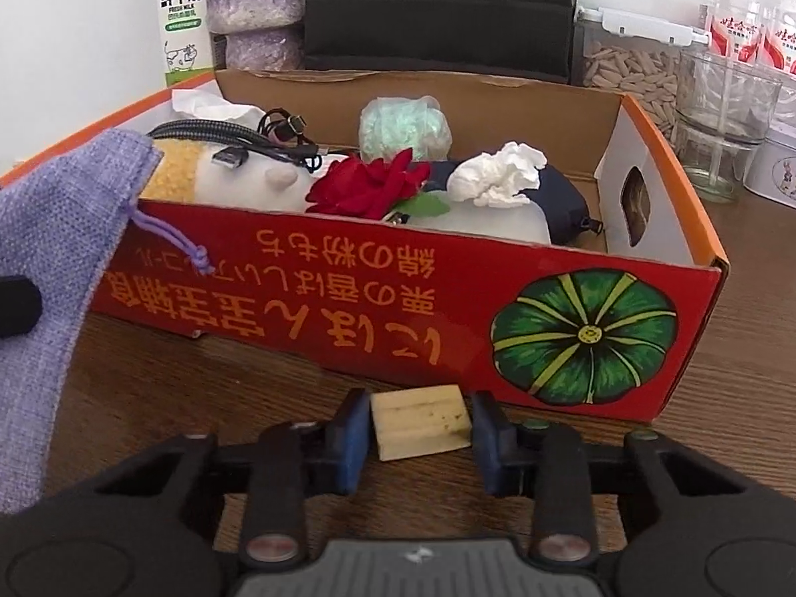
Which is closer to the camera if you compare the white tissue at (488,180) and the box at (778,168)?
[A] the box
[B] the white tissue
B
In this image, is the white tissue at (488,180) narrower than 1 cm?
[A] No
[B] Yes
A
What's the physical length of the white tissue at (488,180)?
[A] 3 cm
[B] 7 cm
A
